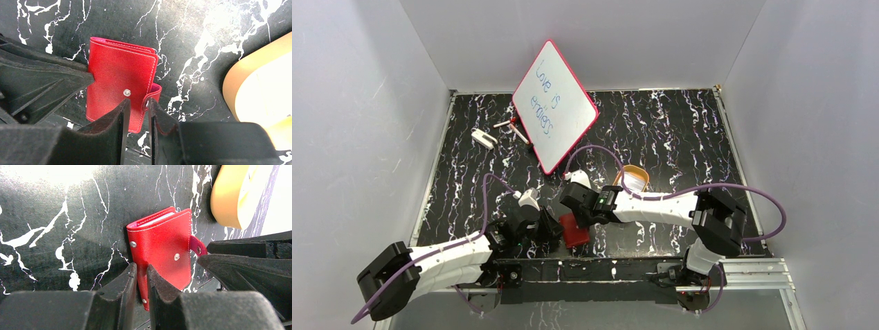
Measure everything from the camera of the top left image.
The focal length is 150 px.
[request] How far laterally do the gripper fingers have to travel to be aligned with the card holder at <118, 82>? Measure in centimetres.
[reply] About 2.3 cm left.
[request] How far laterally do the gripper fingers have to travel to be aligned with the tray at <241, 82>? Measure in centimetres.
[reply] About 9.4 cm right.
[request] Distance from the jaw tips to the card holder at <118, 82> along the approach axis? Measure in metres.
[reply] Close to 0.029 m.
